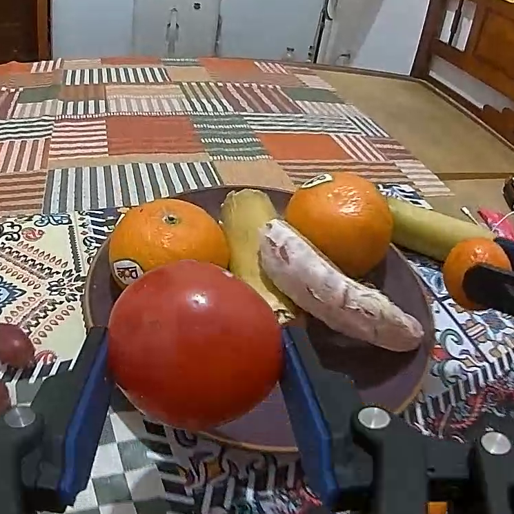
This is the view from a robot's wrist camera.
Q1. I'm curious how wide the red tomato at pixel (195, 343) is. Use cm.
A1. Just about 4.3 cm.

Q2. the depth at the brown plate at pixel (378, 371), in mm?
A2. 197 mm, roughly.

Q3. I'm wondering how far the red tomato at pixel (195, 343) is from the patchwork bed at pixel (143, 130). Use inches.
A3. Around 30.9 in, point to point.

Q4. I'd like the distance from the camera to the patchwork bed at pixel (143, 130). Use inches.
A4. Roughly 33.1 in from the viewpoint.

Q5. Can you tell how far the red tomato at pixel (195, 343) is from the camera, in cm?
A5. 9.7 cm or so.

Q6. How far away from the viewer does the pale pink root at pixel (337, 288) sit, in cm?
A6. Around 17.8 cm.

